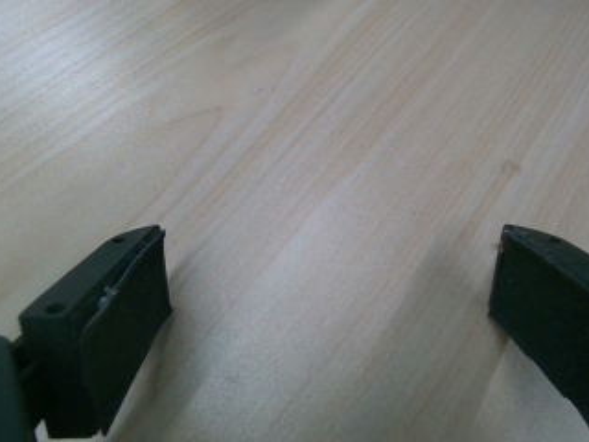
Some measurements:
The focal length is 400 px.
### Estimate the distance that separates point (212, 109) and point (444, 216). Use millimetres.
Looks like 82mm.

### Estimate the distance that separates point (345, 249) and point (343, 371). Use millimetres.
Looks like 32mm.

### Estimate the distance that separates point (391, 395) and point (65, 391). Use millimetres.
Looks like 69mm.

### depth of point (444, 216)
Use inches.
Point (444, 216) sits about 5in away.

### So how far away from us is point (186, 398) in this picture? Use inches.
Close to 4in.

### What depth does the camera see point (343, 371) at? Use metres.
0.10m from the camera.

